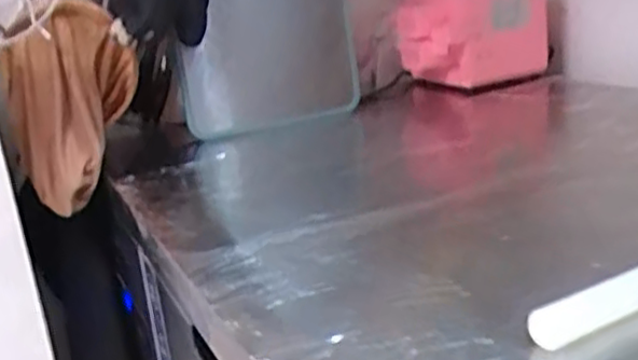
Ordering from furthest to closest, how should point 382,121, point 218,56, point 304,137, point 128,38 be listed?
point 218,56
point 382,121
point 304,137
point 128,38

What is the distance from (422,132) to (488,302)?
825 mm

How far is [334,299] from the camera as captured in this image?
2.033 feet

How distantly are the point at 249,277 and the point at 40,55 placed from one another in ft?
2.103

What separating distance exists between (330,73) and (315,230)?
66.7 cm

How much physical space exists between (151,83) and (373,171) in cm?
56.7

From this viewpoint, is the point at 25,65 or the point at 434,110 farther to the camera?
the point at 434,110

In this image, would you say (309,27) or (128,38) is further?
(309,27)

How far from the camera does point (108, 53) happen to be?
3.711ft

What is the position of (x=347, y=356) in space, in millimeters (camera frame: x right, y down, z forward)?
(19, 120, 523)

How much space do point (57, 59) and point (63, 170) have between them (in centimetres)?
16.8

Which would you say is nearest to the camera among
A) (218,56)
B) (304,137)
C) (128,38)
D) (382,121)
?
(128,38)

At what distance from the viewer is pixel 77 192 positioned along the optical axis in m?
1.100

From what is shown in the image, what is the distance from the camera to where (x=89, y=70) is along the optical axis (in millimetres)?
1133

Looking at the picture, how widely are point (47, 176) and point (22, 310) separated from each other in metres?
0.197

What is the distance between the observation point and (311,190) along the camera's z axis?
1.113 metres

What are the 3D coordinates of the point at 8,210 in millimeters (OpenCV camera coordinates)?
(-444, 44, 1083)

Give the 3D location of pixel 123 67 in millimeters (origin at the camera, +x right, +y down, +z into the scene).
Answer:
(-294, -169, 1141)

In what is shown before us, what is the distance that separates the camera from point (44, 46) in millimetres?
1127

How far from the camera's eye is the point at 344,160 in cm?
109.4

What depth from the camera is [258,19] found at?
1.446m

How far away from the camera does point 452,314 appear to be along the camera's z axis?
566 mm

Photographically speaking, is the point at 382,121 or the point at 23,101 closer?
the point at 23,101
